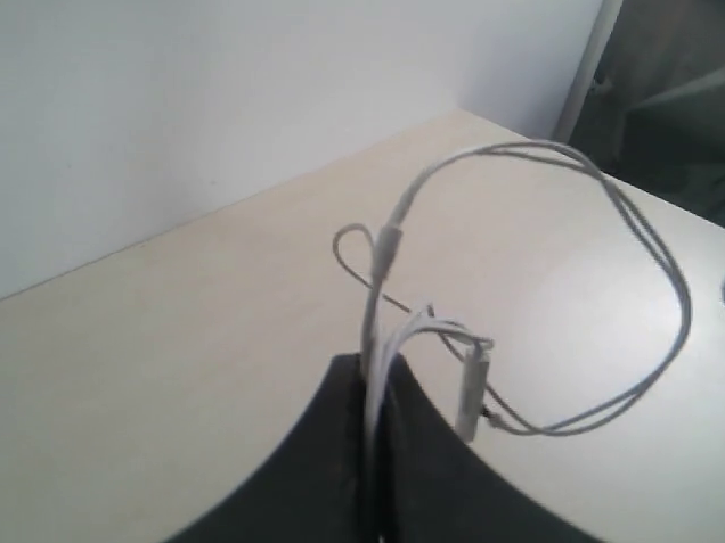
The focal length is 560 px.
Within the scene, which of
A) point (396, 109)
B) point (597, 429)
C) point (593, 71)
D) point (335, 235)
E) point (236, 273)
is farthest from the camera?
point (593, 71)

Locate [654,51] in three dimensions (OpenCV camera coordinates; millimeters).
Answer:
(1231, -927, 2350)

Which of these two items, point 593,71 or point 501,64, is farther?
point 593,71

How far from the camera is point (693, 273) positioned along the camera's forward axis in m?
0.743

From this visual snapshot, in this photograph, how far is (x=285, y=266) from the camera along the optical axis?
655 millimetres

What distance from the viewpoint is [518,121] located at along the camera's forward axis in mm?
1277

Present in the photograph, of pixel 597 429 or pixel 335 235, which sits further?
pixel 335 235

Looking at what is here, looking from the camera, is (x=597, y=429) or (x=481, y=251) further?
(x=481, y=251)

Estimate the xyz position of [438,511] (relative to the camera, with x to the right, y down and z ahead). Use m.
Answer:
(0.009, 0.027, 0.065)

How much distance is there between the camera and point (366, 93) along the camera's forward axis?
80.4 cm

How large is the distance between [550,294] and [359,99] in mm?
378

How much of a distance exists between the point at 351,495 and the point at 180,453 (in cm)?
43.5

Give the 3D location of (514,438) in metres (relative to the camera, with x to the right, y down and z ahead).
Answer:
(0.136, 0.150, 0.514)

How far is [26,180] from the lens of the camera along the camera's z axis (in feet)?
1.640

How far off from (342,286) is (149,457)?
26.8cm

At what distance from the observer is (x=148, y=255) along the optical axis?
0.641 m

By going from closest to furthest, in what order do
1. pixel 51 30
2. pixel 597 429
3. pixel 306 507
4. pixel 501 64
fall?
pixel 306 507 < pixel 51 30 < pixel 597 429 < pixel 501 64

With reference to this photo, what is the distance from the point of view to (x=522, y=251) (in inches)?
28.93

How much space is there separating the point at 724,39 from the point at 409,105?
1944mm

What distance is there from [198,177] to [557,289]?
44.9cm

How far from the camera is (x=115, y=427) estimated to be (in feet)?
1.554

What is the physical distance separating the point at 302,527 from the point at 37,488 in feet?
1.493

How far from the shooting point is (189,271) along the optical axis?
24.80 inches
